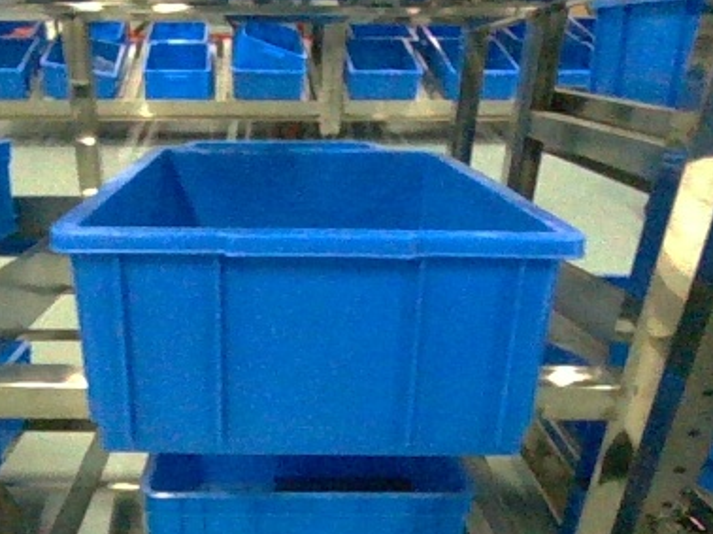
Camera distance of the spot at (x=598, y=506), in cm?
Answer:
about 81.1 cm
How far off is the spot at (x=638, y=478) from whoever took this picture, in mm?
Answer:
about 865 mm
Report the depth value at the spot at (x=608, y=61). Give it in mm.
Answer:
about 1400 mm
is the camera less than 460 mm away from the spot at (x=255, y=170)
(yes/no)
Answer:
no
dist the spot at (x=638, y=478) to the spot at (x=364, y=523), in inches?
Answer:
about 13.0 in
